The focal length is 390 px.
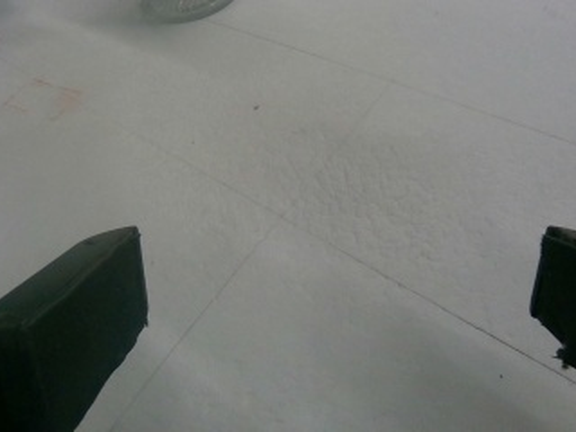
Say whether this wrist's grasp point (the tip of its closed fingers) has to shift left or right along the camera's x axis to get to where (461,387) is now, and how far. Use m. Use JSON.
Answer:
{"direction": "right", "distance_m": 0.042}

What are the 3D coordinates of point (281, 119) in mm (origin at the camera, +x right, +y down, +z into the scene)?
(-3, -48, 194)

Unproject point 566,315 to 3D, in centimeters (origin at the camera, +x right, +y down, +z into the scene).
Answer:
(5.8, 2.1, 7.9)

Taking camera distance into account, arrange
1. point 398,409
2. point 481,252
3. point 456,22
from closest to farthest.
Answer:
point 398,409
point 481,252
point 456,22

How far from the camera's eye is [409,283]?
5.59 inches

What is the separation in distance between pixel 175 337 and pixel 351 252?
0.073m

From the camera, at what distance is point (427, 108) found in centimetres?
18.4

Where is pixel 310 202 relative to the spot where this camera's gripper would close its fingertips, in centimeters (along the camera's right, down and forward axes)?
(-0.3, -1.2, 5.5)

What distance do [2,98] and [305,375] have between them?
0.789ft

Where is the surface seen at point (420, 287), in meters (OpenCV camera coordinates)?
(0.048, 0.026, 0.141)

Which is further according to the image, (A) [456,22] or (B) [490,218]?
(A) [456,22]

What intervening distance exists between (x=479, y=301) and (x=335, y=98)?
11.7 centimetres

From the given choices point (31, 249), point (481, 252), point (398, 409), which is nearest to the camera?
point (398, 409)

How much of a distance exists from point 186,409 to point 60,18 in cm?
27.9

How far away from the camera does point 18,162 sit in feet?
0.677

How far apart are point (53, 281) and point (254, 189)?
11.2cm

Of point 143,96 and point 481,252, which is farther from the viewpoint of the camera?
point 143,96

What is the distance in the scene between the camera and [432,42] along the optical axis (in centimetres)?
20.7

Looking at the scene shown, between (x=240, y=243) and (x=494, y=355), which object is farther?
(x=240, y=243)

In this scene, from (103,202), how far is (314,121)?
10.6 centimetres

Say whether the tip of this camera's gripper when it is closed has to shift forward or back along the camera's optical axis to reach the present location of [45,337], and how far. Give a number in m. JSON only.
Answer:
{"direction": "back", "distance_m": 0.052}

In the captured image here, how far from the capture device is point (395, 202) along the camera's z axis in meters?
0.160

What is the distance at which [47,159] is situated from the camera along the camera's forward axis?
0.205 meters

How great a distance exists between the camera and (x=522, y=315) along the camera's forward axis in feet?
0.426

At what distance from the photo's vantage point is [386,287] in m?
0.143

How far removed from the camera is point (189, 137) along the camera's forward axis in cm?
19.7

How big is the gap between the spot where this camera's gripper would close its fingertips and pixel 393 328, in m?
0.046
